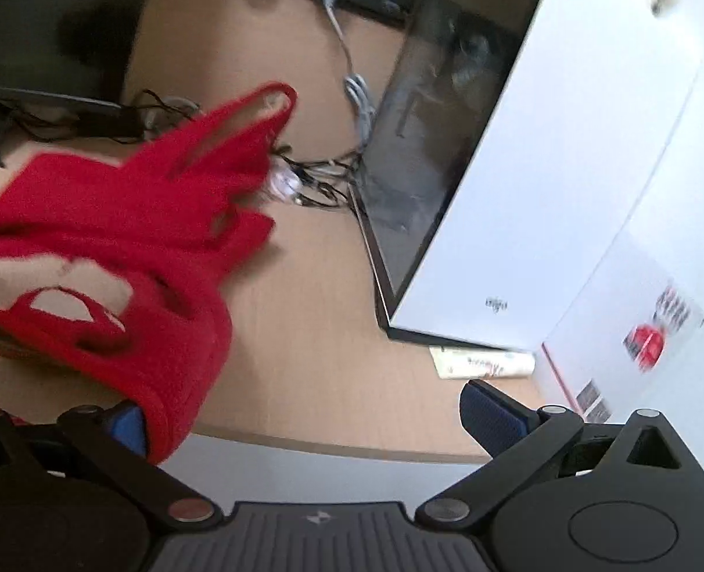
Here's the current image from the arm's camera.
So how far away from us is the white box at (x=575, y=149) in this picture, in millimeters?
351mm.
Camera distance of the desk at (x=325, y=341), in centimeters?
Somewhere near 41.3cm.
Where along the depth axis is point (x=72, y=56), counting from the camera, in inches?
Its depth is about 16.2in.
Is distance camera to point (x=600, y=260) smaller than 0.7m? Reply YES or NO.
YES
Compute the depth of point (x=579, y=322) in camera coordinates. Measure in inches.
About 17.3in from the camera.
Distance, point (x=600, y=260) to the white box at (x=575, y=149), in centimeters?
14.0cm
